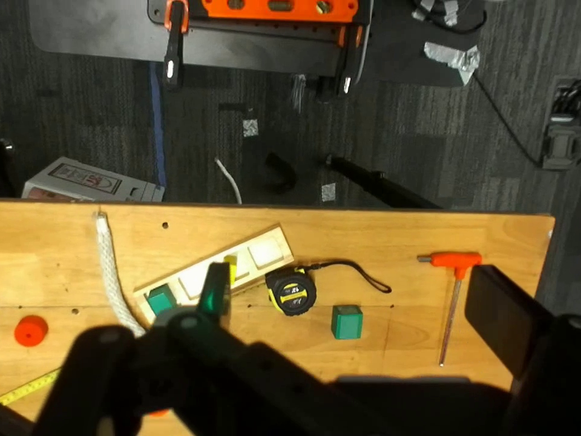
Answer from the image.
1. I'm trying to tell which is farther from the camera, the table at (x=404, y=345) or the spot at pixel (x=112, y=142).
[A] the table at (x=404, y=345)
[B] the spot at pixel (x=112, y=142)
[B] the spot at pixel (x=112, y=142)
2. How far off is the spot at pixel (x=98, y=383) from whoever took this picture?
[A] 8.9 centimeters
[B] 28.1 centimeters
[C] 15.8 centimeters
[A] 8.9 centimeters
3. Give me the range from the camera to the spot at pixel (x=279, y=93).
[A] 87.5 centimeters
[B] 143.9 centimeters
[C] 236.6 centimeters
[B] 143.9 centimeters
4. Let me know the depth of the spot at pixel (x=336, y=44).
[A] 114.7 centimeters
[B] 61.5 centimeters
[B] 61.5 centimeters
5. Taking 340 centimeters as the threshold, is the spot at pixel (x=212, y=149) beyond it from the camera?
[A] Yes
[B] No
[B] No
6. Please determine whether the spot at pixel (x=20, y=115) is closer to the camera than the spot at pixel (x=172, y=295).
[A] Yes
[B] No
[B] No
